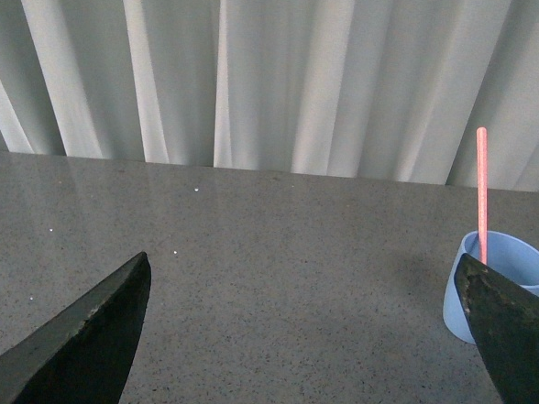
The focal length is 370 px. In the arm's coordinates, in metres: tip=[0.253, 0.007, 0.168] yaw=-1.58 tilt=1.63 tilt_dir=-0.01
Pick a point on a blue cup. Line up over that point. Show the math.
Blue cup: pixel (513, 257)
Where the gripper would land: below the image
Offset right in the image ~ 0.247 m
Offset up in the image ~ 0.215 m
Image right, in the arm's axes = (cos(yaw), sin(yaw)) = (cos(-1.58), sin(-1.58)) = (-0.009, -1.000)
Image up, in the arm's axes = (-sin(yaw), cos(yaw)) = (1.000, -0.009)
Move = offset right * image right + offset up * image up = 0.247 * (-0.009, -1.000) + 0.215 * (1.000, -0.009) = (0.213, -0.249) m
New position = tip + move = (0.253, 0.007) + (0.213, -0.249) = (0.466, -0.242) m
Distance to move = sqrt(0.213**2 + (-0.249)**2) = 0.328 m
Lined up before the move (within 0.02 m)? 0.328 >= 0.02, so no
